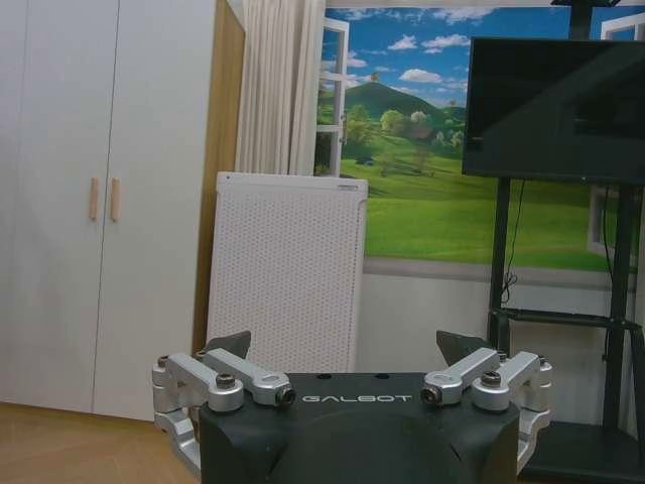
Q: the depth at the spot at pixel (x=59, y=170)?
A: Around 61 in.
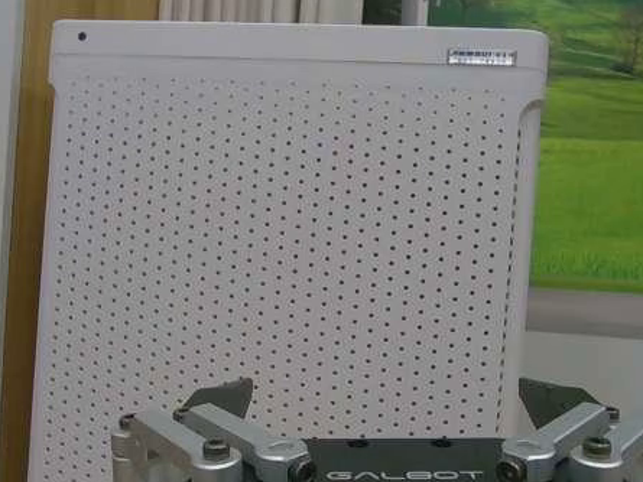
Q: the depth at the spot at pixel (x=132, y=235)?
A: Around 25 in.
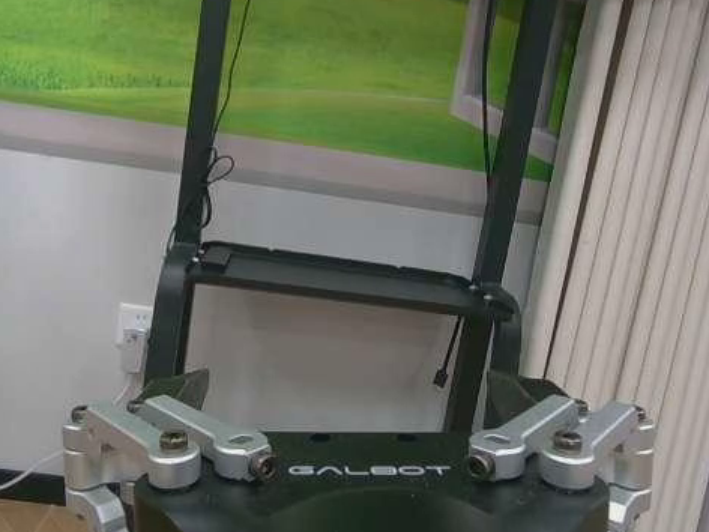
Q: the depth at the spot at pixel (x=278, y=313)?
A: Around 44 in.
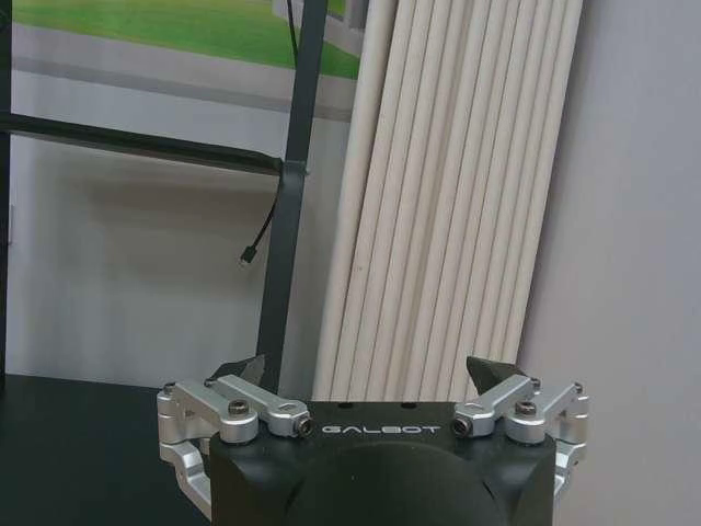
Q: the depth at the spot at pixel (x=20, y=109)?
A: Around 33 in.
